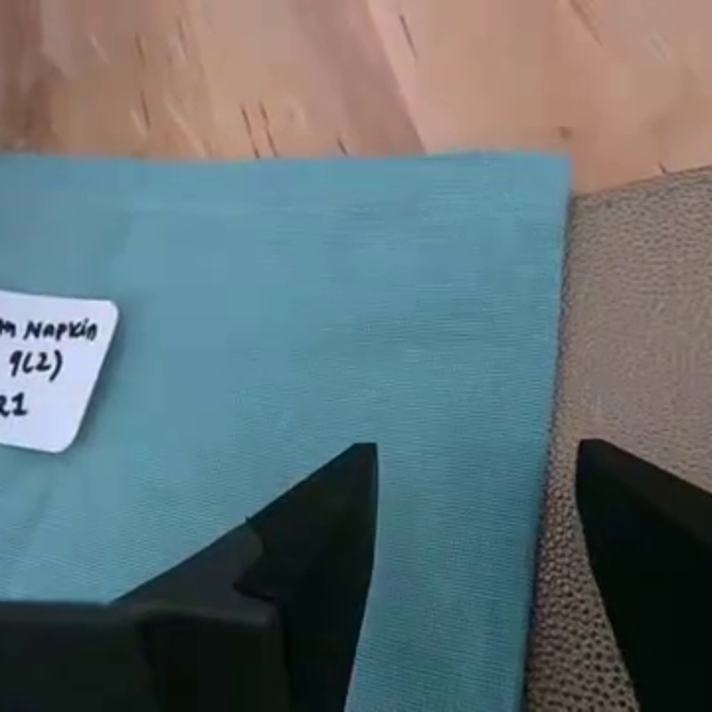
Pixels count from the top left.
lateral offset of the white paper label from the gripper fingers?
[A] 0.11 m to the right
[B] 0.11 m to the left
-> B
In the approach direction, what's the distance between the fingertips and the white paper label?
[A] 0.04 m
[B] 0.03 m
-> A
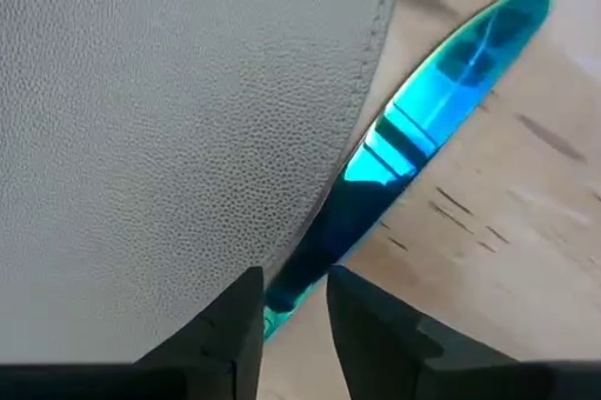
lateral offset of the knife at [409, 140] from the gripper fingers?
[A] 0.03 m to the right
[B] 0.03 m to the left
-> A
